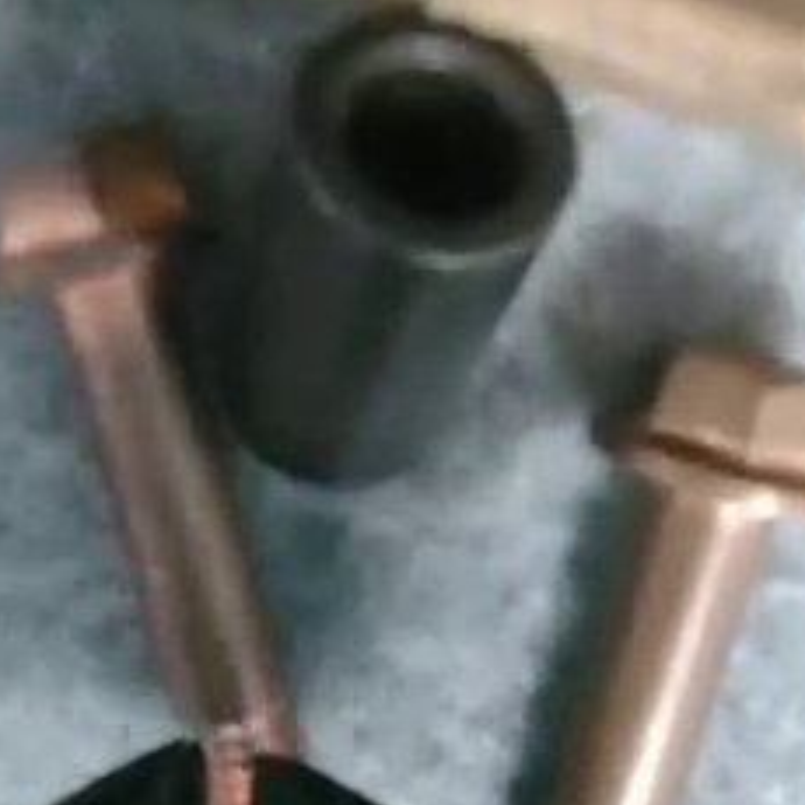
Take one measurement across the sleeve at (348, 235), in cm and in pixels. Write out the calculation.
Real size ≈ 1.8 cm
Endpoints: (251, 192), (506, 307)
Apparent size = √((506 − 251)² + (307 − 192)²) = 280 px
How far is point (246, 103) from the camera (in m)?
0.122
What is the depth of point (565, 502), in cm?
12.7
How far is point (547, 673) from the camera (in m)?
0.129
